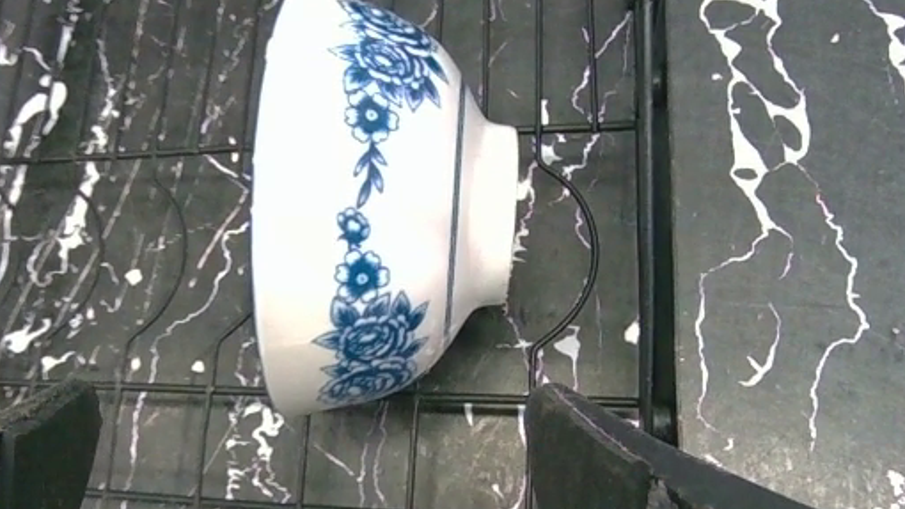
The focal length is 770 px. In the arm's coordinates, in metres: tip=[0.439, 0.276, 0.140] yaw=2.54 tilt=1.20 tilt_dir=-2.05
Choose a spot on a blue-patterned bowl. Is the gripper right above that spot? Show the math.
Blue-patterned bowl: at (385, 167)
Going straight down, the gripper lands at: (422, 462)
Offset right in the picture ~ 0.017 m (as if seen from straight overhead; perspective puts the point's pixel left of the landing spot)
Offset up in the picture ~ 0.050 m
Picture right, in the arm's axes = (cos(yaw), sin(yaw)) = (cos(2.54), sin(2.54)) = (-0.824, 0.566)
Picture up, in the arm's axes = (-sin(yaw), cos(yaw)) = (-0.566, -0.824)
Move = offset right * picture right + offset up * picture up = 0.017 * (-0.824, 0.566) + 0.050 * (-0.566, -0.824) = (-0.042, -0.032) m
New position = tip + move = (0.439, 0.276) + (-0.042, -0.032) = (0.397, 0.244) m
Length of the move = sqrt((-0.042)**2 + (-0.032)**2) = 0.053 m
Lined up (within 0.02 m)? 0.053 >= 0.02, so no
